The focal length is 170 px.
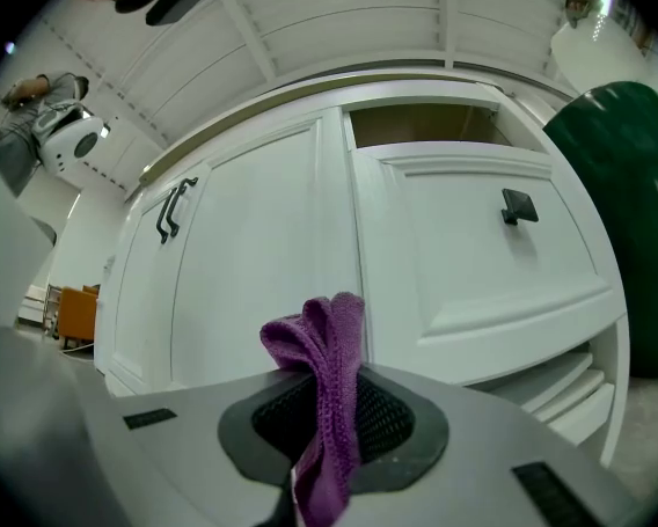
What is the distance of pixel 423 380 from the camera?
0.067 m

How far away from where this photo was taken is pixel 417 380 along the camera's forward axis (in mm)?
68

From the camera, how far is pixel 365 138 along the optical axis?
0.989ft

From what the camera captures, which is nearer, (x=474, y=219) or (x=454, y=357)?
(x=454, y=357)

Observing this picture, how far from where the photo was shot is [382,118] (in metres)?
0.268

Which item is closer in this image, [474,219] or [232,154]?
[474,219]

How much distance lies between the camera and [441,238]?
4.77 inches

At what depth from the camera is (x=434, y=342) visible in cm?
9.5

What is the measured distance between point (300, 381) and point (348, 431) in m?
0.040

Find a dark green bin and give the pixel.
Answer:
(638, 222)

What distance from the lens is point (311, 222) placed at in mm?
161

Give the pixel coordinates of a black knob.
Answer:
(519, 206)

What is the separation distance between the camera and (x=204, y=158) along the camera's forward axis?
299 mm

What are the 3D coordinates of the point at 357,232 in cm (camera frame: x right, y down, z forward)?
(2.3, -2.6, 14.0)

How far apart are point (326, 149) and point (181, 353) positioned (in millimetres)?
295

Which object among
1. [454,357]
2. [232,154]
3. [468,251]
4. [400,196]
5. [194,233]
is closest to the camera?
[454,357]

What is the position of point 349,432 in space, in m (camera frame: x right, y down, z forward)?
(0.010, 0.090, 0.070)

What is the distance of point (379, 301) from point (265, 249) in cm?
11.7

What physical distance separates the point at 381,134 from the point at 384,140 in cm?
1.3
